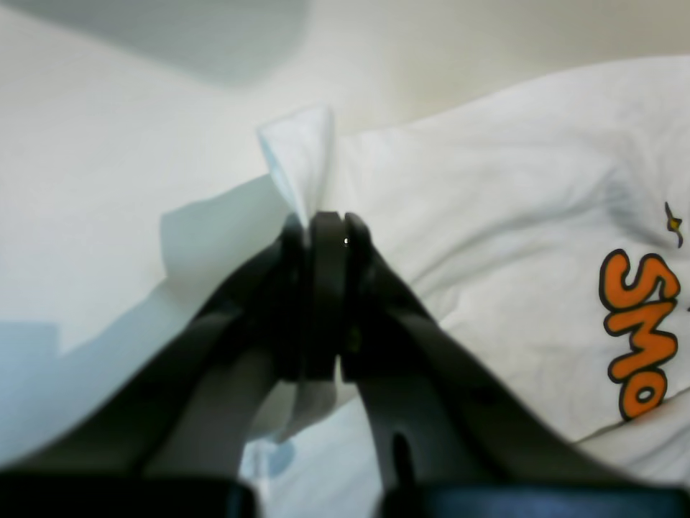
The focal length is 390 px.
1. Pixel column 576, row 58 is it farther from camera than pixel column 111, row 363?
yes
2. Pixel column 236, row 115 is less than 20 inches from camera, true?
yes
3. What is the distance between the camera and pixel column 606, row 336? No need to be exact.
~10 inches
4. Measure how far pixel column 633, row 253 and pixel column 576, row 58 are from each other. No need to be exact.
~5 inches
5. Camera-wise, pixel column 633, row 253 or pixel column 183, row 24, which is closer?
pixel column 183, row 24
6. how far pixel column 111, row 363 from pixel column 183, row 24
No need to be exact.
~6 inches
7. Say the depth of pixel column 42, row 437. No need to be exact.
~6 inches
